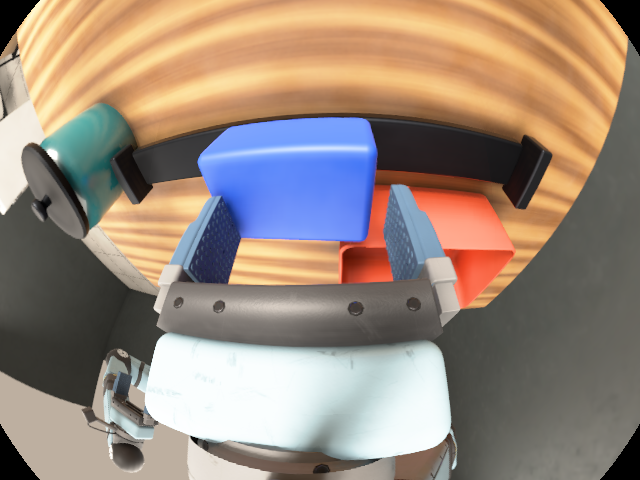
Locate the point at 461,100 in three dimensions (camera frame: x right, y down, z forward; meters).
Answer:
(0.127, -0.125, 0.144)

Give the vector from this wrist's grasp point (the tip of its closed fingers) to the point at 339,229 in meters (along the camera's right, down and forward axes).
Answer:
(0.020, 0.009, 0.006)

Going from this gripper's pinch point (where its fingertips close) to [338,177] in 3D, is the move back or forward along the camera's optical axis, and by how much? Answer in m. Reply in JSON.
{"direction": "back", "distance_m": 0.022}

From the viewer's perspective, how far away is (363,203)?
119mm

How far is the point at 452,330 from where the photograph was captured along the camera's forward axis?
100.1cm

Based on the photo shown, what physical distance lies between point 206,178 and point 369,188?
92 millimetres

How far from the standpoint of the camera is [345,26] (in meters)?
0.114

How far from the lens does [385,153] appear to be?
172 mm

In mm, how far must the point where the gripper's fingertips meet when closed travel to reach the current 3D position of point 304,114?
94

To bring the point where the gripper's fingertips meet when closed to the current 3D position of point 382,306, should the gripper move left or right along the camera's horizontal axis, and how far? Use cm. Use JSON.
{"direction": "right", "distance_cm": 2.6}

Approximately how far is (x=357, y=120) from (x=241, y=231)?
105 mm

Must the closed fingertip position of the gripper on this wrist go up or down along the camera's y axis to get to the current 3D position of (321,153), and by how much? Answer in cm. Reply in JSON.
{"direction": "up", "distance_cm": 2.5}

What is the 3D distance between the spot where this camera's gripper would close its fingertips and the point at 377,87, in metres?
0.127

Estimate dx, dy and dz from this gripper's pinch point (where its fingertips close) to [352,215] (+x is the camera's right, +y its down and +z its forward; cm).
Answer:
(2.7, 0.2, -0.4)

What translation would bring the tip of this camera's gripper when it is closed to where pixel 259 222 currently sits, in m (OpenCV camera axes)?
(-0.031, 0.004, 0.008)

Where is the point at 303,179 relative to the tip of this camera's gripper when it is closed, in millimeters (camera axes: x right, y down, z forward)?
(0, -15, -19)

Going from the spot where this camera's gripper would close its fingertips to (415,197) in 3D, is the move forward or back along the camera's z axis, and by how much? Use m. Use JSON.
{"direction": "forward", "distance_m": 0.077}

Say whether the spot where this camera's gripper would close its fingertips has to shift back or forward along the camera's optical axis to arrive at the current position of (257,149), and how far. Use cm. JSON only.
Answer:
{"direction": "back", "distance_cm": 2.8}

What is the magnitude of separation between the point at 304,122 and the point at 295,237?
0.243 feet

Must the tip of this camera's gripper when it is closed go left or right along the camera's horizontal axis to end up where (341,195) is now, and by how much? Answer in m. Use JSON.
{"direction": "right", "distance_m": 0.020}
